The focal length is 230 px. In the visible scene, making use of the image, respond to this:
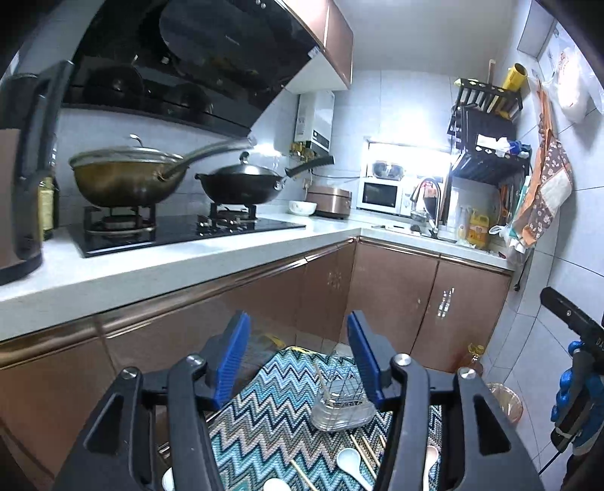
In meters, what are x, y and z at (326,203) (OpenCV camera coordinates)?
(0.188, -0.340, 1.526)

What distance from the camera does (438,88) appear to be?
4.031ft

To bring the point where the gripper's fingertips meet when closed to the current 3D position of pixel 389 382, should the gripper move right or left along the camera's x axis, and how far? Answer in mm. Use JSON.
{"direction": "right", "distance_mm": 34}

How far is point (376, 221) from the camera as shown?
1655 mm

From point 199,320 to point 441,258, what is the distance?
3.603 feet

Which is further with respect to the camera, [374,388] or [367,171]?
[367,171]

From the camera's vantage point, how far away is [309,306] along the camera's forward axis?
0.794 meters

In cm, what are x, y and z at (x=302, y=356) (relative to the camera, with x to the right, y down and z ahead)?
(1.1, 29.6, 62.8)

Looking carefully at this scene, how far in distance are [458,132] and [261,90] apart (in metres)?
1.053

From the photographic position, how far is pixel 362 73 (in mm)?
1487

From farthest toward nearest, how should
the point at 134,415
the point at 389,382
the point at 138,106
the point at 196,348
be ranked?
1. the point at 138,106
2. the point at 196,348
3. the point at 389,382
4. the point at 134,415

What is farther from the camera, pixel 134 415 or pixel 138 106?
pixel 138 106

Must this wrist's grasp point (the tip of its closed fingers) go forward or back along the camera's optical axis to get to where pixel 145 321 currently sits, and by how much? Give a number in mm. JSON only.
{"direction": "forward", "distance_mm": 133}

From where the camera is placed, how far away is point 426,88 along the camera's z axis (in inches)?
50.34

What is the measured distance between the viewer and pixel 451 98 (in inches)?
47.21

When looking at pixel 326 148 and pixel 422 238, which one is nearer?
pixel 422 238

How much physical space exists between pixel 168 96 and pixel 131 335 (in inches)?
30.33

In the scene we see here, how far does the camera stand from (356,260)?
4.030ft

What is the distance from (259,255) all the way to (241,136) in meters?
0.799

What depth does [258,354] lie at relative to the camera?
0.550 metres

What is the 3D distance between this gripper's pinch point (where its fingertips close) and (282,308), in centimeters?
50.1

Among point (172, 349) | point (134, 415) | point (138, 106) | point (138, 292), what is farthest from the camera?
point (138, 106)

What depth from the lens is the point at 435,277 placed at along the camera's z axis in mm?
1029

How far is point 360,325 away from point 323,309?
0.857 m

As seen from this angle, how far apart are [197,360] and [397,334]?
1301 mm

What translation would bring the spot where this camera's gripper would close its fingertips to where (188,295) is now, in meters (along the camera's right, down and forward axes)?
(-0.170, 0.029, 0.198)

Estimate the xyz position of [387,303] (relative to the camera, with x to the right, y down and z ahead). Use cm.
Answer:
(47.8, 26.5, 117.4)
